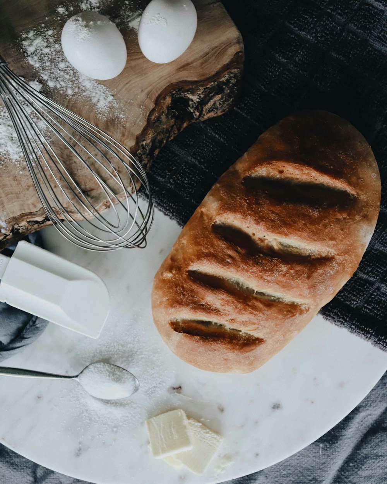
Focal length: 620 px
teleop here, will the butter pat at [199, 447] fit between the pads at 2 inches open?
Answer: yes
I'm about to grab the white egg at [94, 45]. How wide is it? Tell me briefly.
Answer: Roughly 1.7 inches.
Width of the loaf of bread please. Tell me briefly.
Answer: I'd say 5.2 inches.
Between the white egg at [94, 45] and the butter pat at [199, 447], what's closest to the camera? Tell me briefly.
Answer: The white egg.
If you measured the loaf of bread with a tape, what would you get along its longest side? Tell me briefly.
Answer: Best guess, 9.1 inches.
